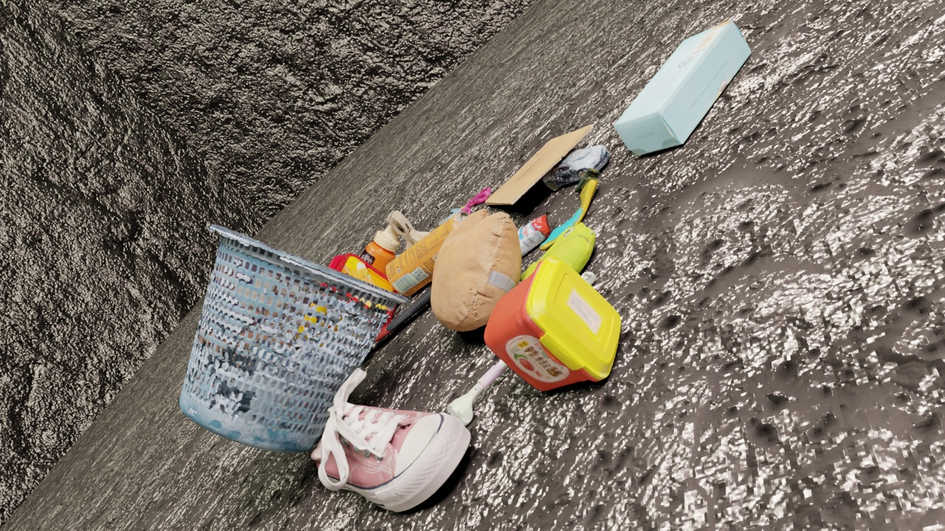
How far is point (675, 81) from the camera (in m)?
0.762
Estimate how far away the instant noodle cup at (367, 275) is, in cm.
99.6
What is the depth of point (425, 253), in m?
0.938
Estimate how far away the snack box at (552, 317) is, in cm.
55.0
